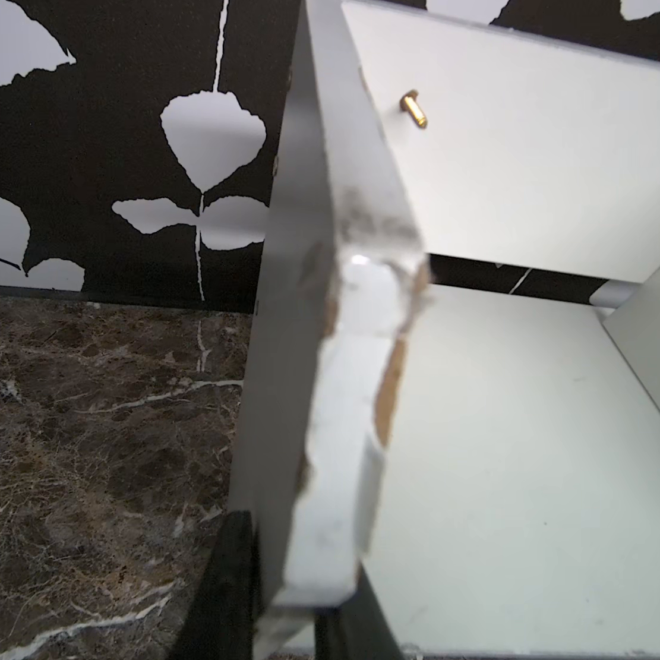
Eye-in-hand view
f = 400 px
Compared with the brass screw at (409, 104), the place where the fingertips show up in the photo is lower.
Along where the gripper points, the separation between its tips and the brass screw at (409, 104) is 0.09 meters.
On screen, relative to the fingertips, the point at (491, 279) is higher.
